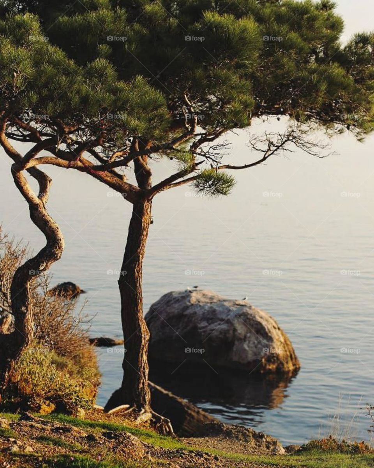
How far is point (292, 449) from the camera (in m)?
15.133
